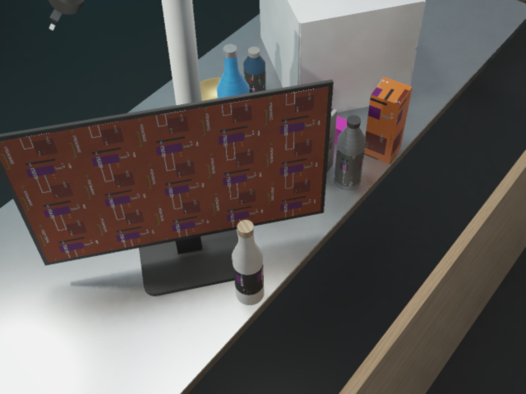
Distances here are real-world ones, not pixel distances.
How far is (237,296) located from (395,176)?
3.992 ft

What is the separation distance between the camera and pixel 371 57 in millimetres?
1666

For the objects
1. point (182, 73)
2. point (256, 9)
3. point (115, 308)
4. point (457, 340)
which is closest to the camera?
point (182, 73)

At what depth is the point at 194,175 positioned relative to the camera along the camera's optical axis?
4.237 feet

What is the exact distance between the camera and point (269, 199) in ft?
4.581

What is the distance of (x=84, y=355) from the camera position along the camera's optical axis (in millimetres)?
1344

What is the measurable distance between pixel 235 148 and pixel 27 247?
579 millimetres

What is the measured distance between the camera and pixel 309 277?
86.40 inches

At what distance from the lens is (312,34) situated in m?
1.566

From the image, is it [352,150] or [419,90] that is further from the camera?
[419,90]

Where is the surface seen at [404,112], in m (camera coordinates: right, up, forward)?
(0.330, 0.198, 1.578)

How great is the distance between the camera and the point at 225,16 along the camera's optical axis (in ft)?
10.247

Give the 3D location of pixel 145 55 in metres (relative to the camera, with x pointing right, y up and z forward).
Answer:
(-0.513, 0.617, 2.950)

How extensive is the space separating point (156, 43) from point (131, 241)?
70.57 inches

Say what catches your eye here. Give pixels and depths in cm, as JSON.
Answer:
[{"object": "monitor", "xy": [172, 180], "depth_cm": 129.0}, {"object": "box", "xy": [386, 119], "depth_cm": 155.8}]

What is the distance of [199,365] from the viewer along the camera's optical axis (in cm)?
132.5

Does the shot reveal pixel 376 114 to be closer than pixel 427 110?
Yes

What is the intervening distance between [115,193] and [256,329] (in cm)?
93.3
